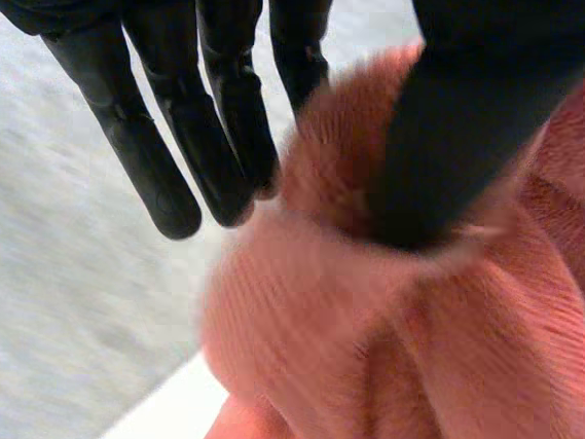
Q: checking depth order, point [397, 0] or point [261, 62] nearer the camera?
A) point [261, 62]
B) point [397, 0]
A: A)
Q: Depth estimate for point [24, 176], please.
A) 55.7 cm
B) 7.1 cm
C) 28.1 cm
D) 14.2 cm
A: A)
Q: Length of the straight line joining point [152, 414] and point [95, 417]?
A) 8.5 cm
B) 16.0 cm
A: A)
Q: how far away is point [24, 176] from point [261, 62]
A) 77.1 cm
B) 31.2 cm
C) 49.0 cm
D) 19.9 cm
A: C)
Q: In this picture, how far from the camera is point [152, 414]?
A) 20.9 cm
B) 33.5 cm
C) 53.8 cm
D) 13.0 cm
A: C)
Q: Report the depth value at point [108, 291].
A) 28.9 cm
B) 58.8 cm
A: B)
Q: What's the depth to point [95, 417]?
A) 228.0 cm
B) 111.6 cm
C) 466.0 cm
D) 54.6 cm
A: D)
